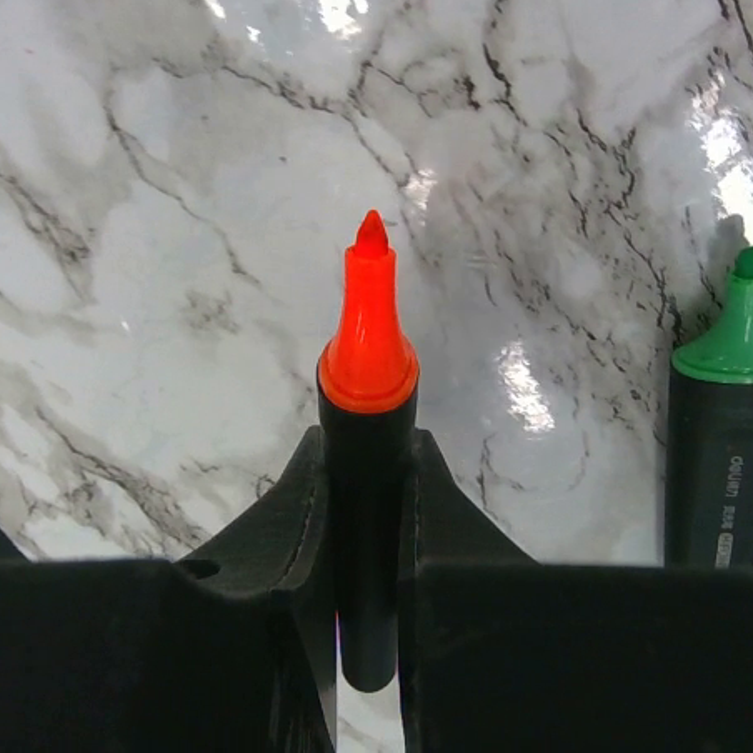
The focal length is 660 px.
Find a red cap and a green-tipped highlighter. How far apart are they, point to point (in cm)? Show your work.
Red cap: pixel (370, 369), depth ≈ 10.2 cm
Green-tipped highlighter: pixel (740, 378), depth ≈ 13.2 cm
Offset in the image plane ≈ 7.4 cm
Depth offset = 13.2 − 10.2 = 3.0 cm
Straight-line distance = √(offset in the image plane² + depth offset²) = √(7.4² + 3.0²) = 8.0 cm
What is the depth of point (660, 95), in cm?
12.5
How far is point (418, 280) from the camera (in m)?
0.16
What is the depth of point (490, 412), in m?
0.17
